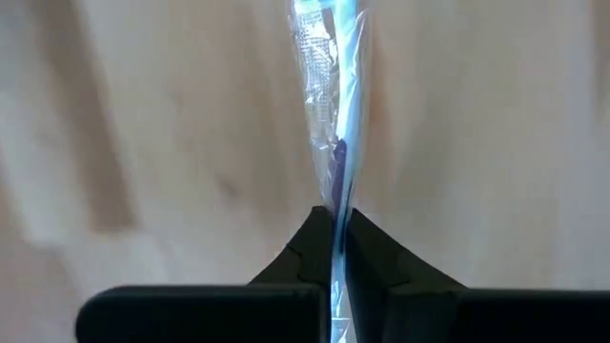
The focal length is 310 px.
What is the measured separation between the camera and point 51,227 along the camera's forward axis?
0.387ft

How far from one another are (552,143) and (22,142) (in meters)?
0.207

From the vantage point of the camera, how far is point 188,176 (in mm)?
119

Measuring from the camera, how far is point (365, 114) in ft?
0.389

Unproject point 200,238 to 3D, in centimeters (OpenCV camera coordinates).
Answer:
(-4.3, 2.6, 12.4)

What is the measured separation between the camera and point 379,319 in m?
0.062

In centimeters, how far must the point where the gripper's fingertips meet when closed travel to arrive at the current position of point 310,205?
1.9

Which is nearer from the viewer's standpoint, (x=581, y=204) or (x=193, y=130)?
(x=193, y=130)

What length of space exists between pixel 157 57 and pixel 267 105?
0.042 meters

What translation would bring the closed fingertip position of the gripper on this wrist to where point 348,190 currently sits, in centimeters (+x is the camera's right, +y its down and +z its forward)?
(0.5, -1.3, 0.2)

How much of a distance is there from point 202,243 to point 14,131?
7.7 centimetres

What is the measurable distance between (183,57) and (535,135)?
14.3cm

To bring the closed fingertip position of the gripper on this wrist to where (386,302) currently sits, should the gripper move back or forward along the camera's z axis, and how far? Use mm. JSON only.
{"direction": "back", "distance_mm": 52}

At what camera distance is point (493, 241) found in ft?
0.447

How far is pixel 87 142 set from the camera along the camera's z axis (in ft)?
0.369

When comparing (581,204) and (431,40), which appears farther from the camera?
(581,204)

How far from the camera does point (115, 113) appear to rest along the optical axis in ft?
0.366

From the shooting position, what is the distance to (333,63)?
0.364 feet

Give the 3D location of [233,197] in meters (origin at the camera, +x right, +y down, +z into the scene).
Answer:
(-0.029, 0.009, 0.122)

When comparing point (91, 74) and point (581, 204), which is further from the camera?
point (581, 204)

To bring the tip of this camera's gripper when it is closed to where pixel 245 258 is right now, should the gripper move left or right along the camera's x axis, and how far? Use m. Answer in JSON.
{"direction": "left", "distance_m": 0.035}

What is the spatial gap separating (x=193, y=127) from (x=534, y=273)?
16.3 centimetres

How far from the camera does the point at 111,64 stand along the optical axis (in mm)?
108

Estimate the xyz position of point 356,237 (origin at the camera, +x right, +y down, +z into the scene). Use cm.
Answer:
(1.3, 1.7, 8.1)

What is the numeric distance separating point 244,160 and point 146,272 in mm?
62
